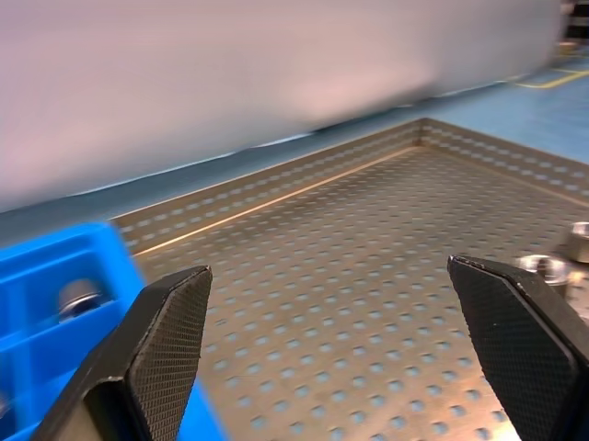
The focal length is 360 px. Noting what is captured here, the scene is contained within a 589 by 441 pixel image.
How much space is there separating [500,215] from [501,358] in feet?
1.113

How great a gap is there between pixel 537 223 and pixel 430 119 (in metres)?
0.217

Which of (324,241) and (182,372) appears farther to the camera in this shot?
(324,241)

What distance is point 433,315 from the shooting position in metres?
0.274

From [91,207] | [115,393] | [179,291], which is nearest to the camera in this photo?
[115,393]

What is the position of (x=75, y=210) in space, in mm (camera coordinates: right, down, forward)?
(-241, -12, 392)

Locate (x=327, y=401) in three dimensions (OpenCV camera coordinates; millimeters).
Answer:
(19, 111, 223)

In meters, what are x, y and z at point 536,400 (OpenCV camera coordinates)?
(0.045, 0.033, 0.067)

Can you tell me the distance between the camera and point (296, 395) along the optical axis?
22.7 centimetres

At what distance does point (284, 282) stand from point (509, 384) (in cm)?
24.0

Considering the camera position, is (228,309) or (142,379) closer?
(142,379)

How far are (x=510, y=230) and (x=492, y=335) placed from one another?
314 mm

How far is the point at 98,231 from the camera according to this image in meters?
0.251

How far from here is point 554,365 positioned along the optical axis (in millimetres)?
63

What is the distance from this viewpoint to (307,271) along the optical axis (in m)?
0.319

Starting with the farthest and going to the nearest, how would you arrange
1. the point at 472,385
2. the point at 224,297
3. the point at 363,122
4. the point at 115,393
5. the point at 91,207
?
the point at 363,122, the point at 91,207, the point at 224,297, the point at 472,385, the point at 115,393

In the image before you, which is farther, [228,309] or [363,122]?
[363,122]

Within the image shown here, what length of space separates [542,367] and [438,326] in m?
0.214

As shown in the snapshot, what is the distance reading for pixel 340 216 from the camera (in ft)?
1.268

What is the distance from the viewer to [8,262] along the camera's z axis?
8.90 inches

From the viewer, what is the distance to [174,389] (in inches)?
2.87

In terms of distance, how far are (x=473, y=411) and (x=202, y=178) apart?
34.9 cm

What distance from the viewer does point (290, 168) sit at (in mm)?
414
